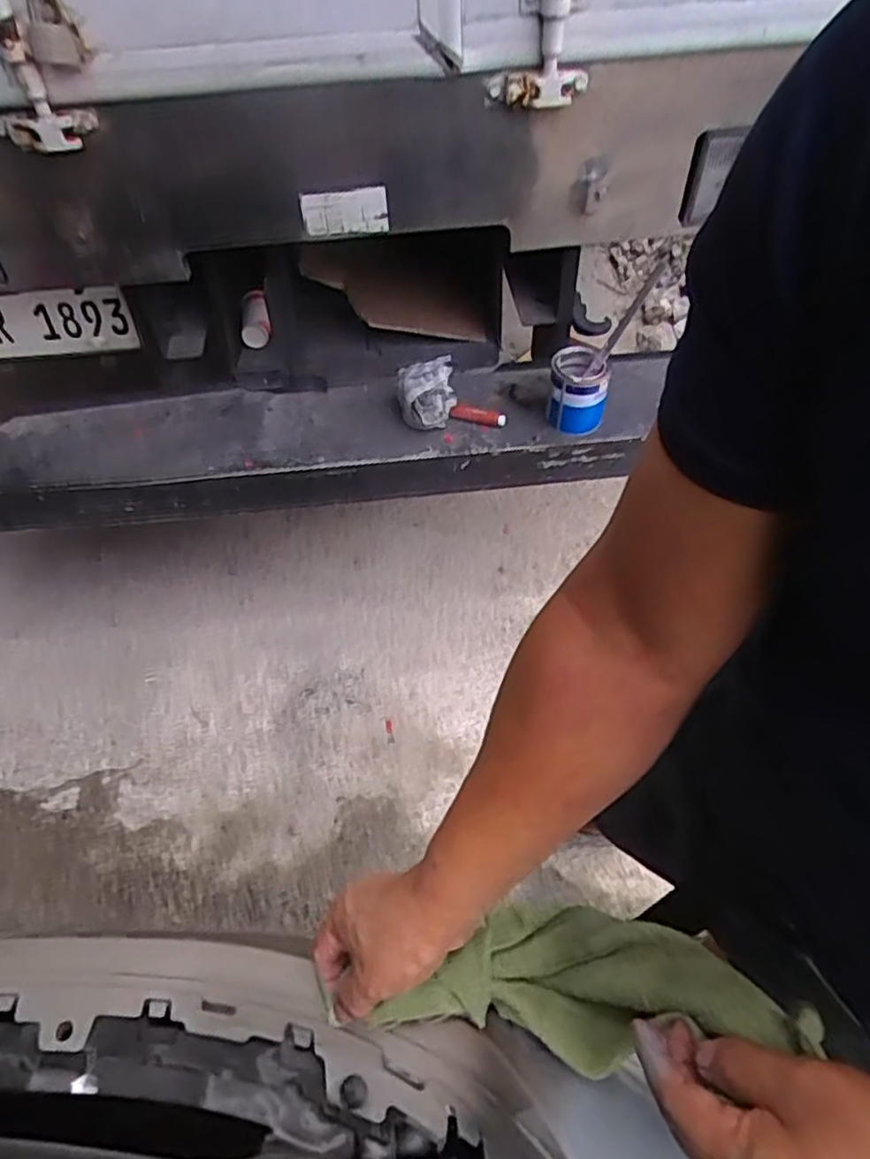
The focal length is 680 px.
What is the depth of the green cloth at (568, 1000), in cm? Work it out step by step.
Edges: (444, 958), (823, 1049)
Actual size ≈ 26.4 cm
Size in the image = sqrt((823 - 444)^2 + (1049 - 958)^2) = 390 px
Depth = focal length * actual size / size in the image = 680 * 26.4 / 390 = 46.0 cm
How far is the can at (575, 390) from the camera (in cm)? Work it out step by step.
Edges: (582, 345), (575, 436)
Actual size ≈ 16.8 cm
Size in the image = sqrt((582 - 575)^2 + (436 - 345)^2) = 91 px
Depth = focal length * actual size / size in the image = 680 * 16.8 / 91 = 125.5 cm
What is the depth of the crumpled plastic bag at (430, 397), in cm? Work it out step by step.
Edges: (427, 360), (427, 431)
Actual size ≈ 13.0 cm
Size in the image = 431 - 360 = 71 px
Depth = focal length * actual size / size in the image = 680 * 13.0 / 71 = 124.5 cm
